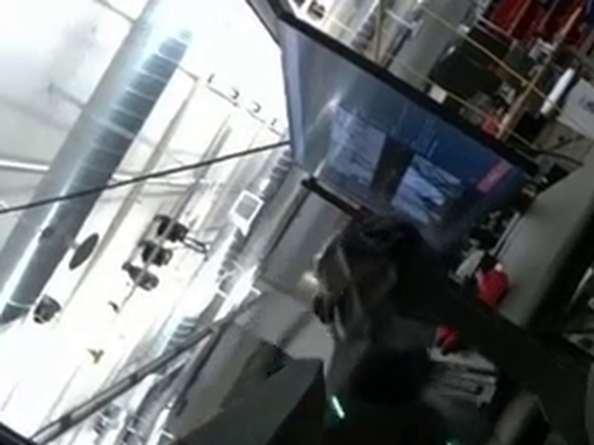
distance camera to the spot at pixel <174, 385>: 4.5 metres
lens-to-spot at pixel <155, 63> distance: 3.9 metres
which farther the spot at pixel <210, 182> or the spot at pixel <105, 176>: the spot at pixel <210, 182>
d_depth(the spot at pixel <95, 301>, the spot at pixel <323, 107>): 3.2 metres
